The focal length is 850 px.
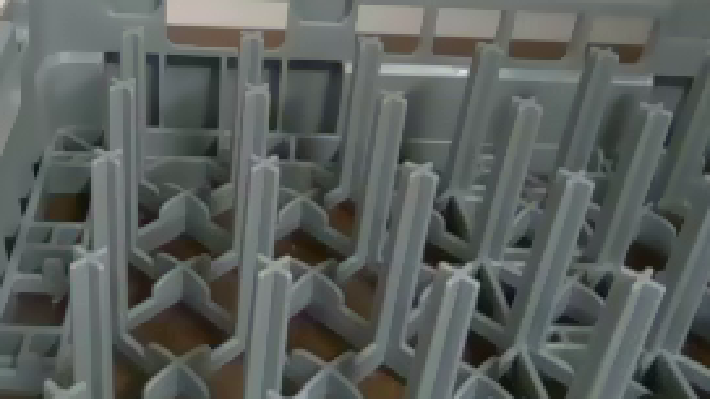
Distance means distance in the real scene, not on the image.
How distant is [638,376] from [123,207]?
0.211 metres

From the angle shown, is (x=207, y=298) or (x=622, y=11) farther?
(x=622, y=11)

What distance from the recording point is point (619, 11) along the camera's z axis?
445mm

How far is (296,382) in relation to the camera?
1.042ft

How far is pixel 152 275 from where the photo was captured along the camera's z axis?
0.358 meters

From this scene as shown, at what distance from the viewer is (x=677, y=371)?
1.151ft

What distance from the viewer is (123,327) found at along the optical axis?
0.324 m

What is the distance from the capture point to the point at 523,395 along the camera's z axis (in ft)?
1.096

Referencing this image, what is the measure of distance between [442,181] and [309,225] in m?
0.080

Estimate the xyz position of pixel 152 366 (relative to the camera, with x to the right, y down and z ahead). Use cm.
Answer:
(-7.5, 6.1, 30.8)

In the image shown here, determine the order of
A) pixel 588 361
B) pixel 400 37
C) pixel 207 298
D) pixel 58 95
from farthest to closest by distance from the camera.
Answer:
pixel 400 37
pixel 58 95
pixel 207 298
pixel 588 361

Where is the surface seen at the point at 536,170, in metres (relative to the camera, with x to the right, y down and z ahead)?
(0.088, -0.016, 0.453)

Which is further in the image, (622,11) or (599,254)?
(622,11)

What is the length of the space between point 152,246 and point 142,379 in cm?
7.8

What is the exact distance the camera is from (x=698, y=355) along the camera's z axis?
37.4 cm

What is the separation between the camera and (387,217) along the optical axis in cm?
39.7

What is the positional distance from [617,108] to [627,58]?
0.033 metres

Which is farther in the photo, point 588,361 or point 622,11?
point 622,11

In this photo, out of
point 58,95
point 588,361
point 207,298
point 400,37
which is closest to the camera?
point 588,361

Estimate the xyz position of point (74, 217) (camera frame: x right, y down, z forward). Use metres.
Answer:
(-0.132, 0.009, 0.385)

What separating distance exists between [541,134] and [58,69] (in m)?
0.251

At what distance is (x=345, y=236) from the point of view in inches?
15.97

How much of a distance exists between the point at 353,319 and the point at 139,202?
12.5cm
